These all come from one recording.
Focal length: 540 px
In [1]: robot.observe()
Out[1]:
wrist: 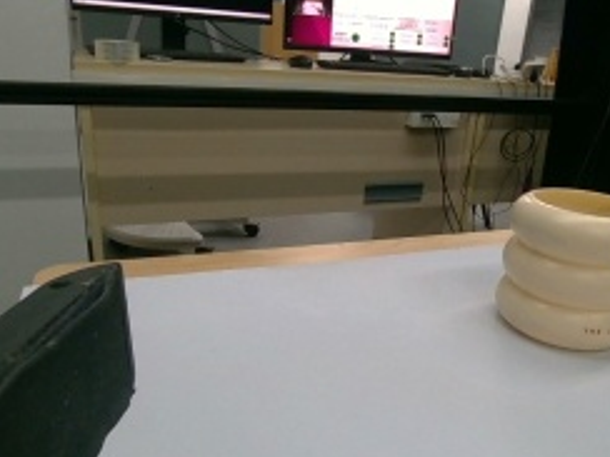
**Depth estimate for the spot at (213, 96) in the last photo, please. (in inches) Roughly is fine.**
It's 45 inches away.

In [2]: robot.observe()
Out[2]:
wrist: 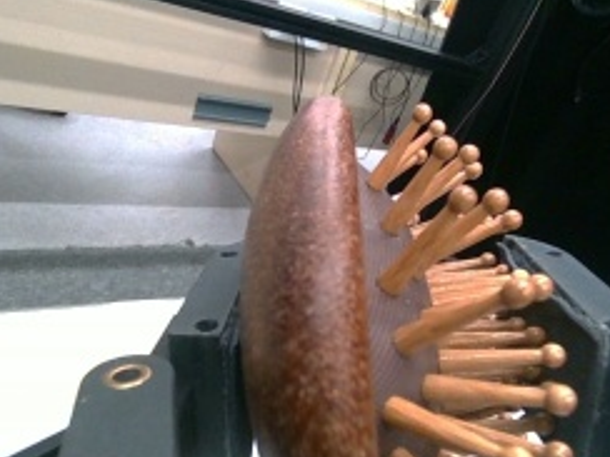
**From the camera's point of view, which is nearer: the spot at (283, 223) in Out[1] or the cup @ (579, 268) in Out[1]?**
The cup @ (579, 268) in Out[1] is the nearer one.

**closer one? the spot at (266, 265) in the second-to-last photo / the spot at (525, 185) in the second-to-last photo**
Pretty sure it's the spot at (266, 265) in the second-to-last photo.

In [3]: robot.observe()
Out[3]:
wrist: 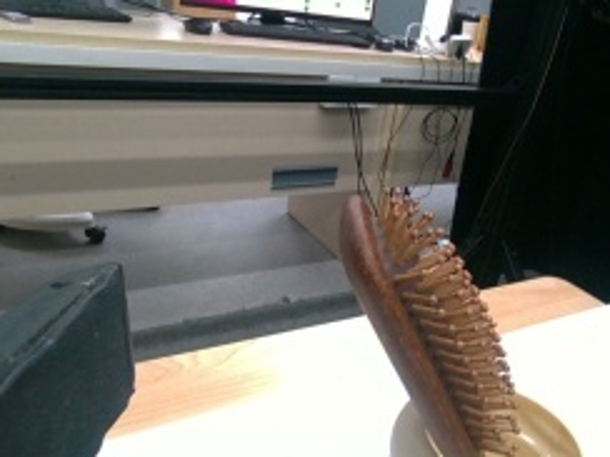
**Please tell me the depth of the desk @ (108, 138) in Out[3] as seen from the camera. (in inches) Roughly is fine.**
Close to 52 inches.

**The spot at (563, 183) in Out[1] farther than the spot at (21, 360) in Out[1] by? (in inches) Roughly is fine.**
About 59 inches.

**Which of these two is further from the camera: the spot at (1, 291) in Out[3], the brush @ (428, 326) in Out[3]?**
The spot at (1, 291) in Out[3], I'd say.

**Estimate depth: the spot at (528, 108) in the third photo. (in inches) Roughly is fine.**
Looks like 53 inches.

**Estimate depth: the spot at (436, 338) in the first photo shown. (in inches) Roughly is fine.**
The spot at (436, 338) in the first photo shown sits about 15 inches away.

